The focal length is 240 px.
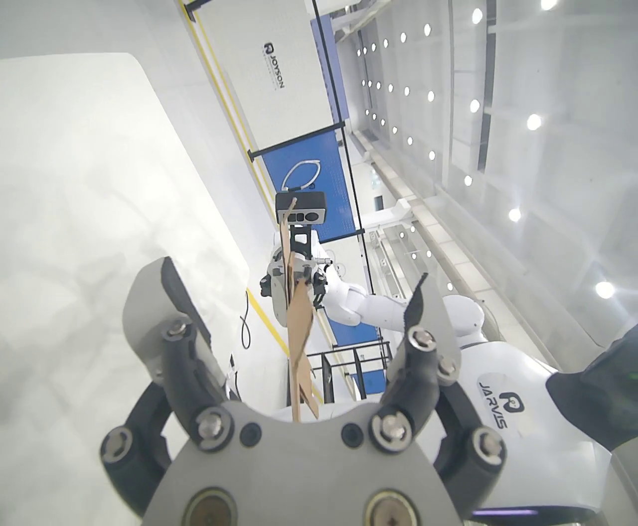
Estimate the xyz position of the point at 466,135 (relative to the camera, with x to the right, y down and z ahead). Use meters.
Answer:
(2.899, -2.369, 4.119)

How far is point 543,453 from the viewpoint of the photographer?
0.970 ft

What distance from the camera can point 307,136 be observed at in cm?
273.7

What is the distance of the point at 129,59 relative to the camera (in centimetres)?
41.4

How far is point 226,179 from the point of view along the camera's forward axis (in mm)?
2154

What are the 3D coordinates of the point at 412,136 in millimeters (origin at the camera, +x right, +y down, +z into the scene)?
(2461, -3007, 5340)

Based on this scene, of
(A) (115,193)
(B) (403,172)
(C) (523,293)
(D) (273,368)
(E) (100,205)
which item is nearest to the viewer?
(E) (100,205)

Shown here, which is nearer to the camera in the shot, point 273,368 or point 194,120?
point 194,120

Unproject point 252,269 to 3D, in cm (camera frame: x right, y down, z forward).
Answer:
(-49.9, 2.1, 229.6)

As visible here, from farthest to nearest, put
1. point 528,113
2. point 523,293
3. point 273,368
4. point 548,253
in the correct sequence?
1. point 523,293
2. point 548,253
3. point 528,113
4. point 273,368

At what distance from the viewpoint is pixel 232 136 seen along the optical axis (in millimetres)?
2529

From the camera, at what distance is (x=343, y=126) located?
2.69 meters

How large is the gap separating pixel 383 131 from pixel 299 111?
15.000ft

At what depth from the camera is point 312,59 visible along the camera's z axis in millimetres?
2291

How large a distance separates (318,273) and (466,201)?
5.54m

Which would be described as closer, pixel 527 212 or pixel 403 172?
pixel 527 212

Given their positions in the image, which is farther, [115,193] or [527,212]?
[527,212]

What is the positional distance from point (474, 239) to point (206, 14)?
537.6 centimetres

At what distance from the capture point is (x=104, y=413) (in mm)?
266

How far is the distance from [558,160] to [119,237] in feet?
15.23

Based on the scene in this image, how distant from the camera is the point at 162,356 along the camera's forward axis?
0.07m

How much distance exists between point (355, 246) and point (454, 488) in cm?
379.9

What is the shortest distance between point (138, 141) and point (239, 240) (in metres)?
1.77
